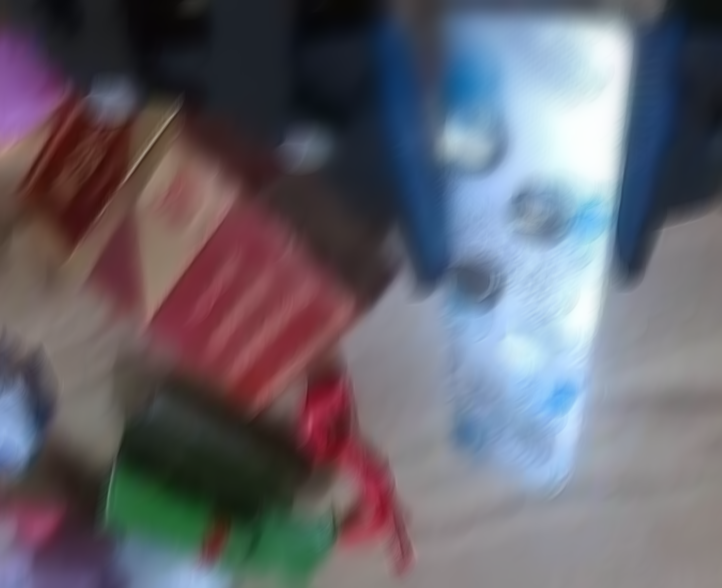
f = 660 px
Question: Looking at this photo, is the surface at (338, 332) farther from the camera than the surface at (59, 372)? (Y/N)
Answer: N

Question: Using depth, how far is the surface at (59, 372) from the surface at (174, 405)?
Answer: Somewhere around 50 mm.

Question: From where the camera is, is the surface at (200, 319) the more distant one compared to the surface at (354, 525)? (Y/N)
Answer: N

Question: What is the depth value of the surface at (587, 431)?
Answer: I'd estimate 196 mm.

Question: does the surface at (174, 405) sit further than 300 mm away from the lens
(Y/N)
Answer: N

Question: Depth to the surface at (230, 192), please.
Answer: 141 mm.

